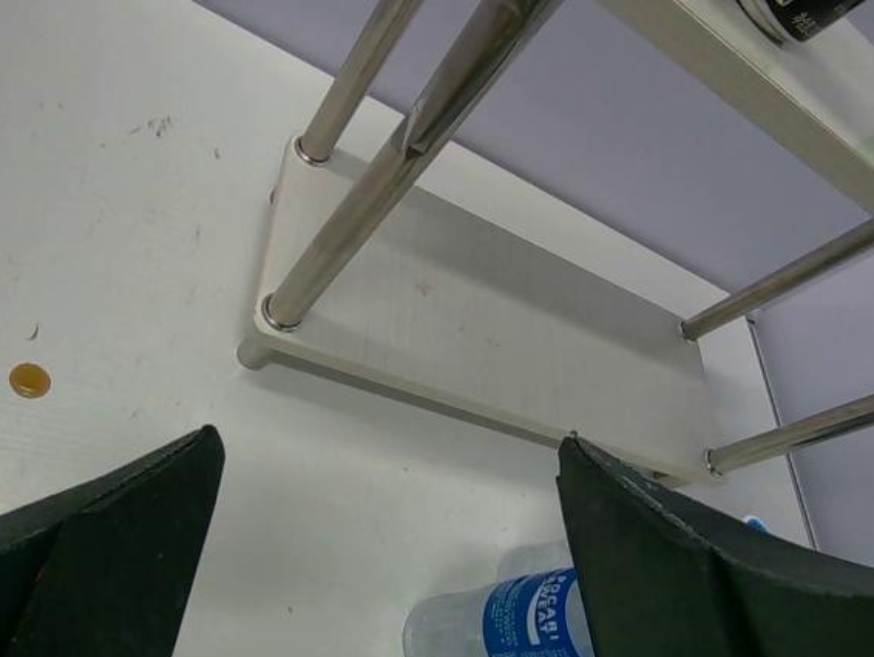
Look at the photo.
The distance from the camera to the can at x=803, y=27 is 25.3 centimeters.
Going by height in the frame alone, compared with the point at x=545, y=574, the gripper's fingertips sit higher.
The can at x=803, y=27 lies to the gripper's right.
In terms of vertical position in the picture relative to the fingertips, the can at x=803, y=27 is further up.
